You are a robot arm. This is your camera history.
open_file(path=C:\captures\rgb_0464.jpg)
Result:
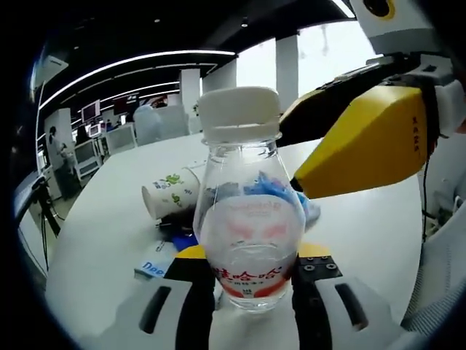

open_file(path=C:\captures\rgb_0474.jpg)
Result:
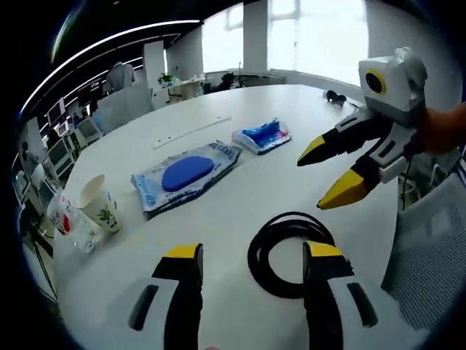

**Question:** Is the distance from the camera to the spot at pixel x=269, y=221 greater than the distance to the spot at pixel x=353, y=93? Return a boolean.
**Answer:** false

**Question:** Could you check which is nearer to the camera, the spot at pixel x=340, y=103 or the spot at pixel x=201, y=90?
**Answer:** the spot at pixel x=340, y=103

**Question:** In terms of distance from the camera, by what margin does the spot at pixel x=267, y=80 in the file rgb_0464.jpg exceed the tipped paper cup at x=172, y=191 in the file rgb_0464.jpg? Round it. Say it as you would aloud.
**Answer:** two hundred eighty-five centimetres

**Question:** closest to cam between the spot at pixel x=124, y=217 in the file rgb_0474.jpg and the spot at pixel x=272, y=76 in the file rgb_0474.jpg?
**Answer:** the spot at pixel x=124, y=217 in the file rgb_0474.jpg

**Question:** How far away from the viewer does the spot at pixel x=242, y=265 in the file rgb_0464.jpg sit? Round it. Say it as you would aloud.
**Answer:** six centimetres

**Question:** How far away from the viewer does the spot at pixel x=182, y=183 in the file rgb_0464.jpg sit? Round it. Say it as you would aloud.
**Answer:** twenty-one centimetres

